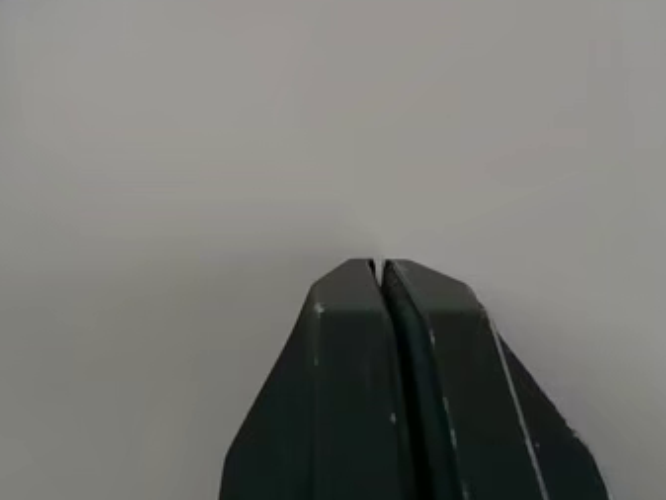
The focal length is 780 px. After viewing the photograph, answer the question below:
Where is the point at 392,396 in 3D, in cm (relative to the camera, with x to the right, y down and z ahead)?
(0.5, 1.3, 6.7)

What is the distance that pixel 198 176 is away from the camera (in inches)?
4.27

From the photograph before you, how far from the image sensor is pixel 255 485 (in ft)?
0.205

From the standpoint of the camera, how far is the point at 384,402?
6.7cm

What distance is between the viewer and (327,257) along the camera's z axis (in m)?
0.104

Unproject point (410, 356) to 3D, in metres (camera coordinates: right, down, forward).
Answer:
(0.007, 0.010, 0.075)

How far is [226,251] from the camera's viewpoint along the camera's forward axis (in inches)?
4.08

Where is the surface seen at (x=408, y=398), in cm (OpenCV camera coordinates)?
(0.7, 1.4, 7.2)

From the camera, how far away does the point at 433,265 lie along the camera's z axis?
0.346 feet

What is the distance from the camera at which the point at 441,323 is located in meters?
0.074

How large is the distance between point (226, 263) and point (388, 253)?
2.2 centimetres

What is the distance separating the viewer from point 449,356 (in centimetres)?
7.0

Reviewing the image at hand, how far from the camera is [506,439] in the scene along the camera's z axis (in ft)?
0.208
